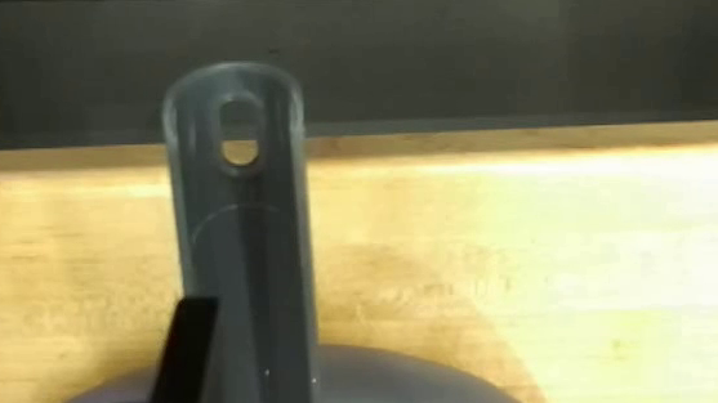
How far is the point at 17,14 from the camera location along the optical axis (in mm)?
1207

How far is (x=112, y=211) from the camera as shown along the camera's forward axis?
290 millimetres

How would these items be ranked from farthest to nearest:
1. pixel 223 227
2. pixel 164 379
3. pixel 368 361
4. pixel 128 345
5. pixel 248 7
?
1. pixel 248 7
2. pixel 128 345
3. pixel 368 361
4. pixel 223 227
5. pixel 164 379

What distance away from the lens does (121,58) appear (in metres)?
1.23

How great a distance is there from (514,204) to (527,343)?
0.161 feet

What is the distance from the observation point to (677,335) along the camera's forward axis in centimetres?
32.0

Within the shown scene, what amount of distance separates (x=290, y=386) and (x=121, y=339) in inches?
4.10

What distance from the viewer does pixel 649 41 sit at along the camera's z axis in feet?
4.21

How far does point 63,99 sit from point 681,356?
1065 mm

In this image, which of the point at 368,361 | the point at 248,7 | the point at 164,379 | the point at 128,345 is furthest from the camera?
the point at 248,7

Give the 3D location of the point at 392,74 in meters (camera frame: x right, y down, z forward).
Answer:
(0.043, -0.169, 1.266)

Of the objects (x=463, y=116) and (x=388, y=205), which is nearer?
(x=388, y=205)

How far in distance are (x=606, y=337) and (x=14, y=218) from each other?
0.641ft

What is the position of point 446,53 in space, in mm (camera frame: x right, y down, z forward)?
(114, -195, 1264)

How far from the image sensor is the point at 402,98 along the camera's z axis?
1277 mm

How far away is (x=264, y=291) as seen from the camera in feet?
0.69

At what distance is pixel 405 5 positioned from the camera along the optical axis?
1.24 meters

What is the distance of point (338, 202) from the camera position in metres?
0.30

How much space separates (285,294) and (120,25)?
42.64 inches

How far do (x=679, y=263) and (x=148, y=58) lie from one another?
3.349 ft

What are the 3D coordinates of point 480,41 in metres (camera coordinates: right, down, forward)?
(0.158, -0.210, 1.263)

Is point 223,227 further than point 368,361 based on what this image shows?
No

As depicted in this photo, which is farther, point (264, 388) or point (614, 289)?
point (614, 289)
